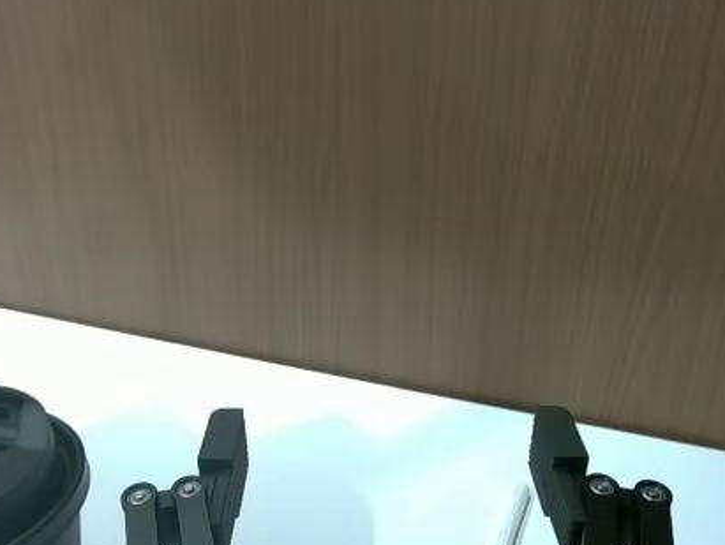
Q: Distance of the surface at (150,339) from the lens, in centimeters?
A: 51.0 centimeters, roughly.
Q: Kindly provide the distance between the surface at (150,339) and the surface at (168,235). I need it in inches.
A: About 3.4 inches.
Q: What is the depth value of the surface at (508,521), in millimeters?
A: Around 353 millimeters.
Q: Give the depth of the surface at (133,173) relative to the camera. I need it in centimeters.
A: About 46.3 centimeters.
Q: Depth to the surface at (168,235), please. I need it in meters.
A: Roughly 0.475 meters from the viewpoint.
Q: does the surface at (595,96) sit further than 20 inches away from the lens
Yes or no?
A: no
